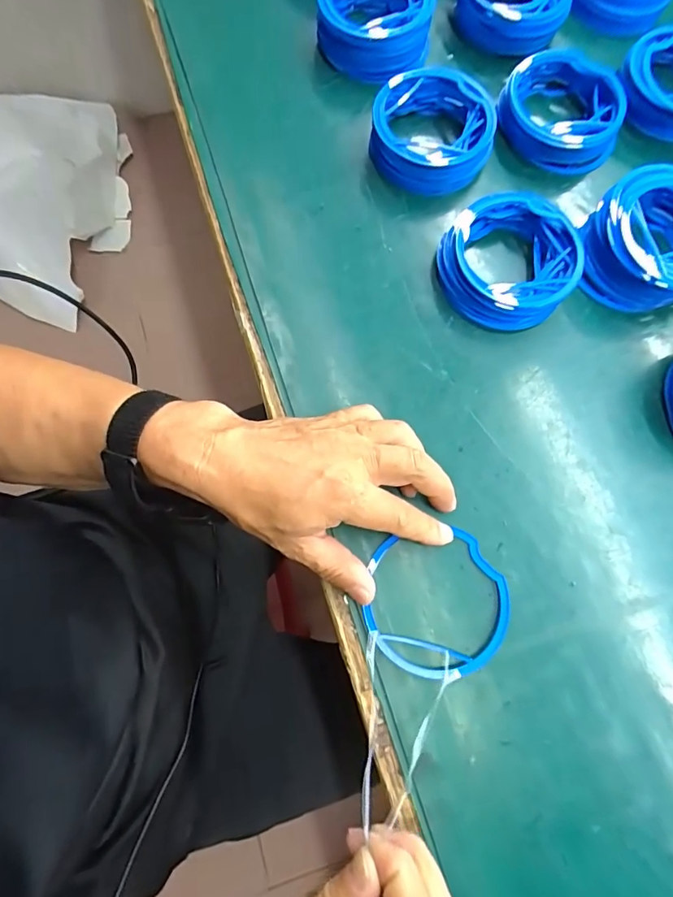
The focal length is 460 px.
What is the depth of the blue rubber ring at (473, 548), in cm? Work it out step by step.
Edge pixels: (456, 527), (457, 677)
Real span ≈ 9.7 cm
Apparent span = √((457 − 456)² + (677 − 527)²) = 150 px
Distance from the camera = focal length × real span / apparent span = 460 × 9.7 / 150 = 29.7 cm
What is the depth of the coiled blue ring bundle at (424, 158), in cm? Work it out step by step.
Edge pixels: (432, 67), (432, 197)
Real span ≈ 10.5 cm
Apparent span = 197 − 67 = 130 px
Distance from the camera = focal length × real span / apparent span = 460 × 10.5 / 130 = 37.2 cm
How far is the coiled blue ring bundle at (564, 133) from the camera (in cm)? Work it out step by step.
Edge pixels: (496, 113), (626, 113)
Real span ≈ 10.7 cm
Apparent span = 626 − 496 = 130 px
Distance from the camera = focal length × real span / apparent span = 460 × 10.7 / 130 = 37.9 cm
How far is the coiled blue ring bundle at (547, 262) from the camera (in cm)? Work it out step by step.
Edge pixels: (435, 262), (584, 262)
Real span ≈ 11.2 cm
Apparent span = 584 − 435 = 149 px
Distance from the camera = focal length × real span / apparent span = 460 × 11.2 / 149 = 34.6 cm
